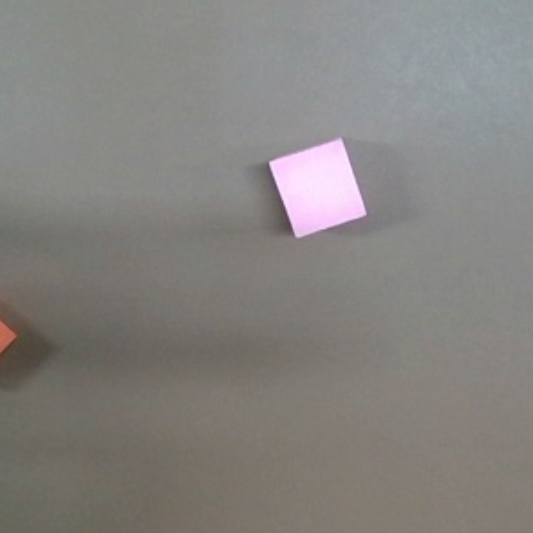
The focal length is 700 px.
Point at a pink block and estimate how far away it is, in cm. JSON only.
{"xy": [317, 187], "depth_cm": 54.3}
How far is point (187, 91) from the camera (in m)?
0.582
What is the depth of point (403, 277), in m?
0.625
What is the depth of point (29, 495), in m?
0.677
